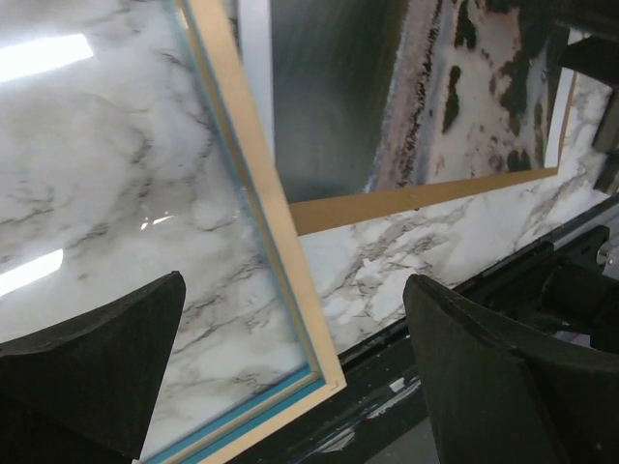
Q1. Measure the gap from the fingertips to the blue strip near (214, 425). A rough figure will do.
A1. 0.19 m

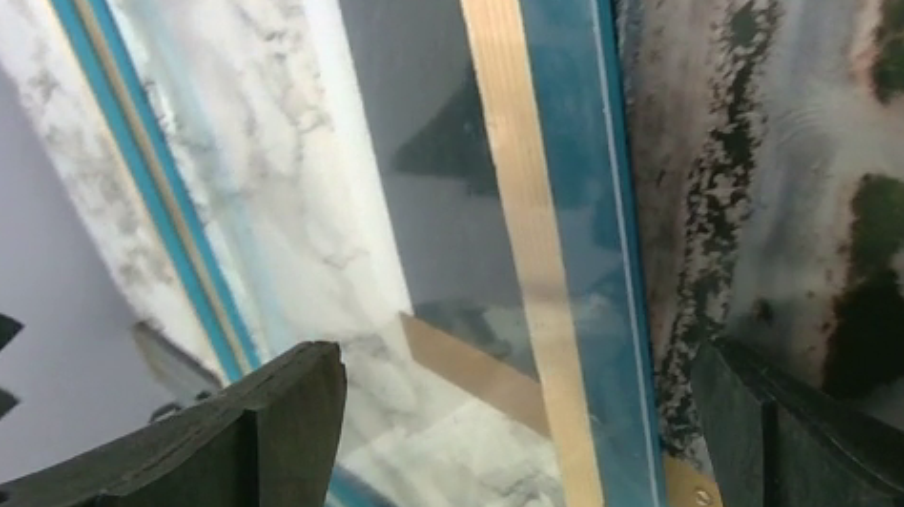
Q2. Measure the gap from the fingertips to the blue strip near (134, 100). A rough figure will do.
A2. 0.31 m

